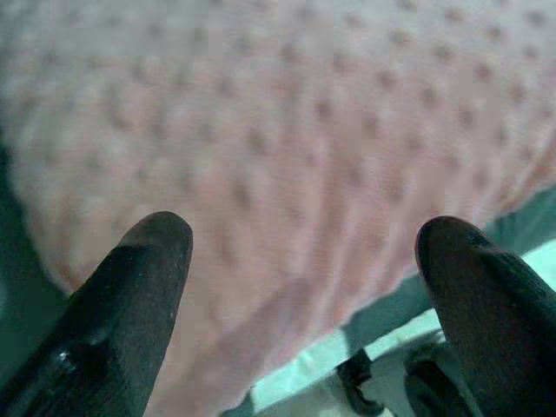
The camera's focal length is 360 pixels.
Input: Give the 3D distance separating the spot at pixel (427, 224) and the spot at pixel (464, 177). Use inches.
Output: Roughly 2.6 in in a straight line.
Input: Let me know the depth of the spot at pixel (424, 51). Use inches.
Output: About 5.6 in.
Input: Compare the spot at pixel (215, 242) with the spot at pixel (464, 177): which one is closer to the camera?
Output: Going with the spot at pixel (215, 242).
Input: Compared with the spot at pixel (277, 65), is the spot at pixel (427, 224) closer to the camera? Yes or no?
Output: yes
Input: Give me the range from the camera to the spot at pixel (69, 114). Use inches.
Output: The spot at pixel (69, 114) sits about 5.1 in away.
